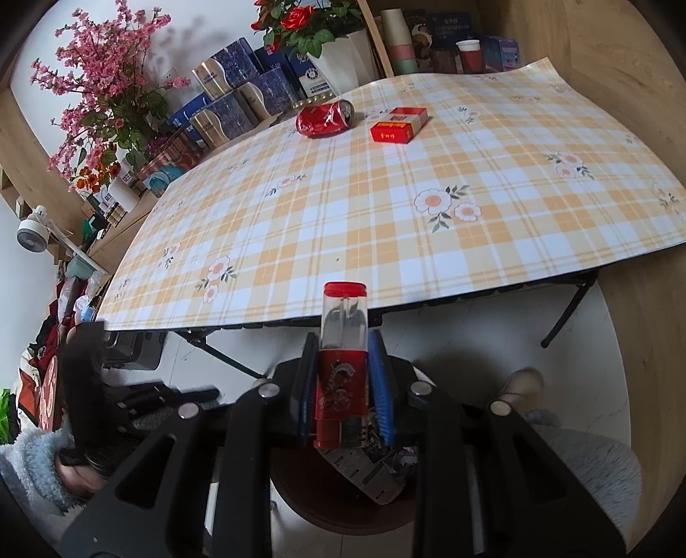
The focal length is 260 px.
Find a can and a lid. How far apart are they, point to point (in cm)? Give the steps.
Can: pixel (317, 121), depth: about 42.0 cm
Lid: pixel (337, 289), depth: about 13.3 cm
Gap in the image plane: about 29.0 cm
Depth gap = 42.0 - 13.3 = 28.7 cm
Distance = sqrt(gap in the image plane^2 + depth gap^2) = sqrt(29.0^2 + 28.7^2) = 40.8 cm
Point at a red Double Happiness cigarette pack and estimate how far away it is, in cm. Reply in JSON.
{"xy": [403, 122], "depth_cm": 32.8}
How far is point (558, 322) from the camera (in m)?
0.435
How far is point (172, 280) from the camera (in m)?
0.350
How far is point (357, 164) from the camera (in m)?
0.341
